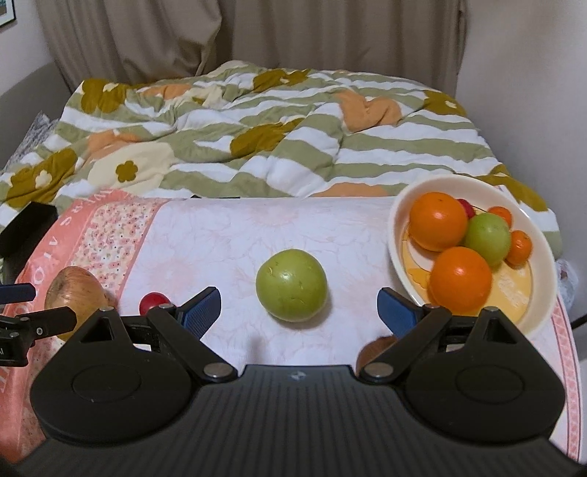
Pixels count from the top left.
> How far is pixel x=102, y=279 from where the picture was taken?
I'd say 0.243 m.
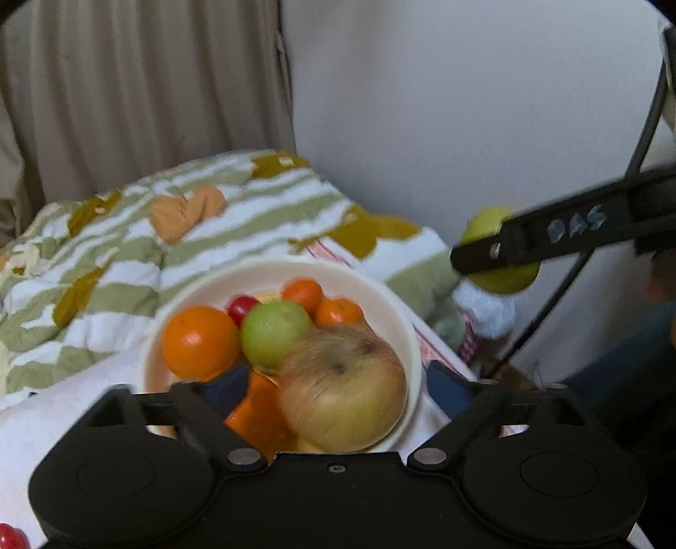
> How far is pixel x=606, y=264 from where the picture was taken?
I'd say 0.422 m.
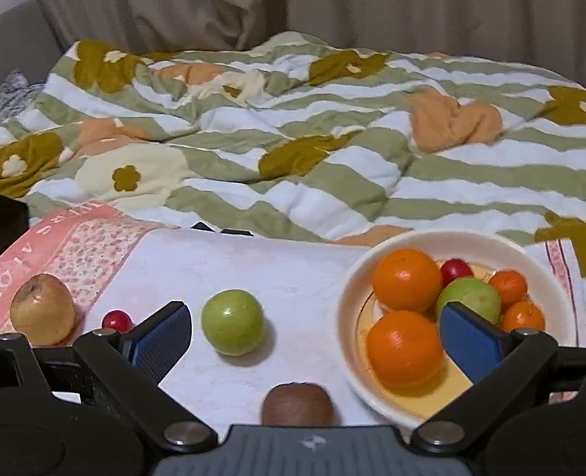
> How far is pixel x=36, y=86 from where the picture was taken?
I'd say 1.369 m.
